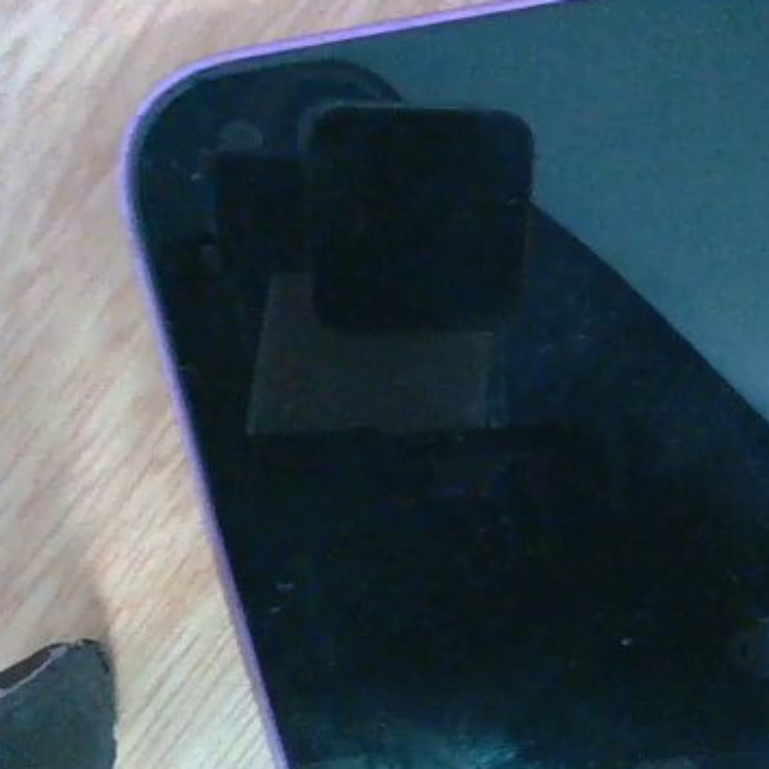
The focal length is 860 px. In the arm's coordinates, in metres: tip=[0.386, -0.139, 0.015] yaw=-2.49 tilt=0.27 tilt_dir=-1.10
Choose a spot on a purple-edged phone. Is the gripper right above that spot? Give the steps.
Purple-edged phone: pixel (515, 372)
Where the gripper would land: (492, 689)
Gap right in the picture ~ 0.002 m
Gap up in the picture ~ 0.036 m
Picture right, in the arm's axes = (cos(yaw), sin(yaw)) = (cos(-2.49), sin(-2.49)) = (-0.795, -0.606)
Picture up, in the arm's axes = (-sin(yaw), cos(yaw)) = (0.606, -0.795)
Move = gap right * picture right + gap up * picture up = 0.002 * (-0.795, -0.606) + 0.036 * (0.606, -0.795) = (0.020, -0.030) m
Target = tip + move = (0.386, -0.139) + (0.020, -0.030) = (0.406, -0.169) m
Distance to move = sqrt(0.020**2 + (-0.030)**2) = 0.036 m
Lined up (within 0.02 m)? 0.036 >= 0.02, so no
